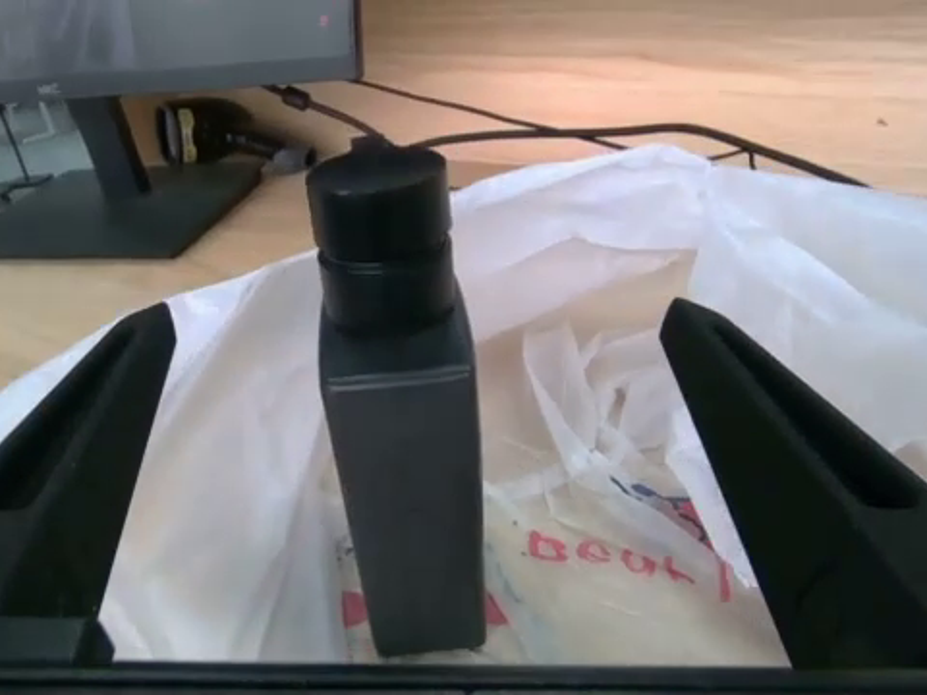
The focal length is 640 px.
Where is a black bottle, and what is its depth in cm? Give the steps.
Location: (398, 365)
Opposite edges: (324, 405), (476, 391)
Size in the image = sqrt((476 - 324)^2 + (405 - 391)^2) = 153 px
True size: about 3.2 cm
Depth = focal length * true size / size in the image = 640 * 3.2 / 153 = 13.4 cm
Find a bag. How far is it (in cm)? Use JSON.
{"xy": [844, 269], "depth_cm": 21.1}
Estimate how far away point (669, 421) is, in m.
0.226
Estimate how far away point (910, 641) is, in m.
0.065
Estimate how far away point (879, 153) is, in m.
0.404
